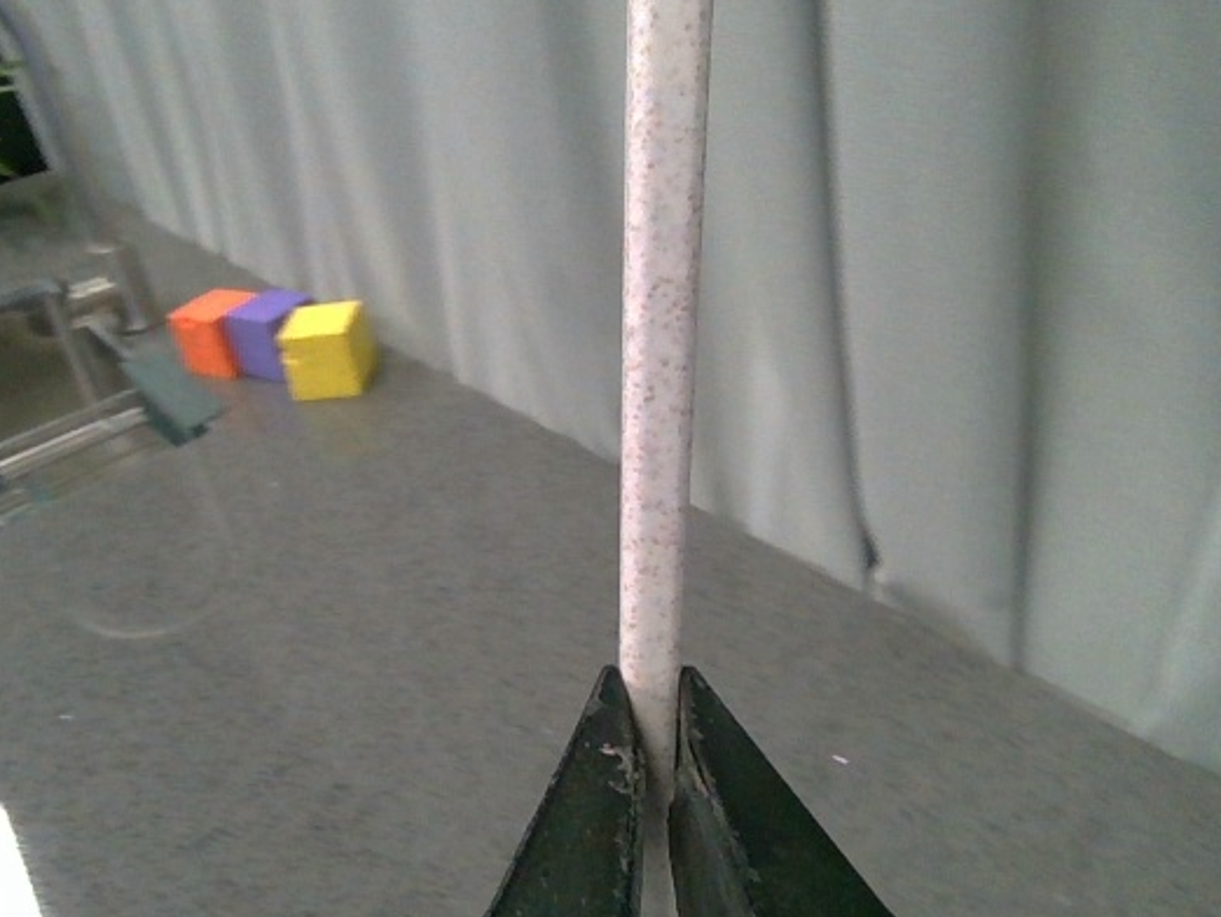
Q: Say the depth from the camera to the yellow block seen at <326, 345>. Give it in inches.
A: 29.6
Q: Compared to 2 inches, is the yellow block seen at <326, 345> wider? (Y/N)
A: Y
